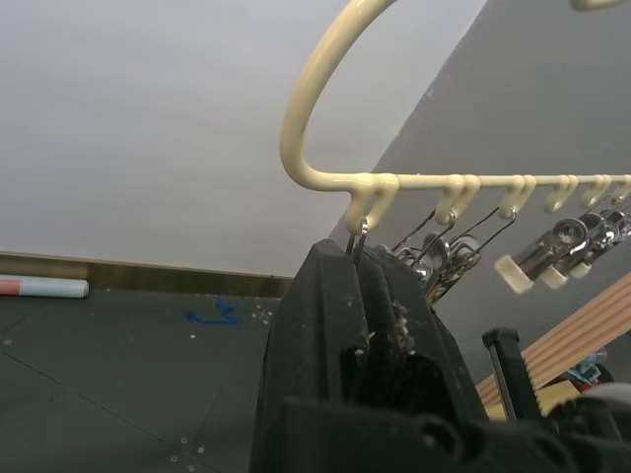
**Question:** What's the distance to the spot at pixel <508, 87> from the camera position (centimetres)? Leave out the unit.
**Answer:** 83.0

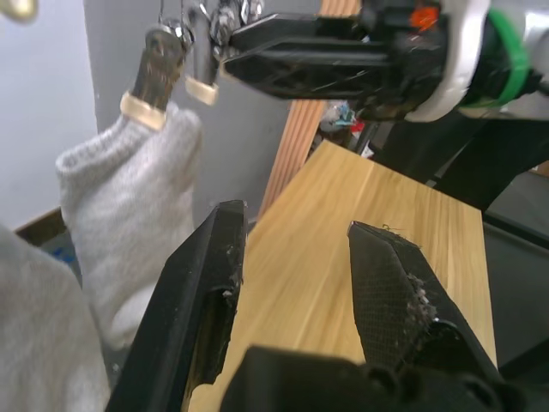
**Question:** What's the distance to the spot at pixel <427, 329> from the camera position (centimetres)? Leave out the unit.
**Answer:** 6.1

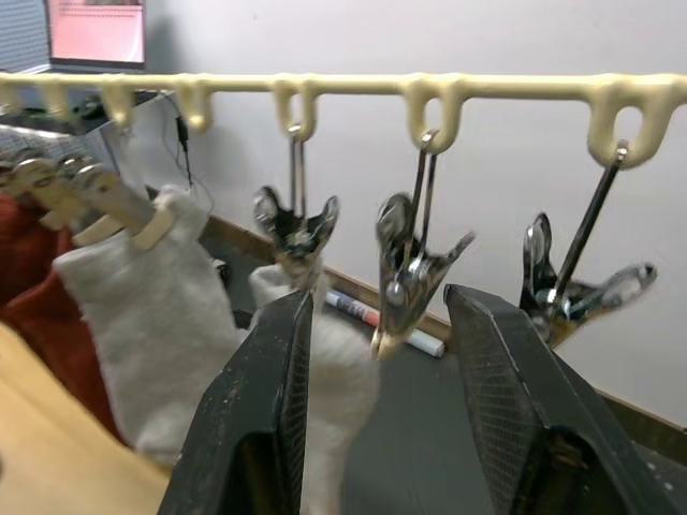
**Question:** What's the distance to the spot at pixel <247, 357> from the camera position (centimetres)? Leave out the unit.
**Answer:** 7.2

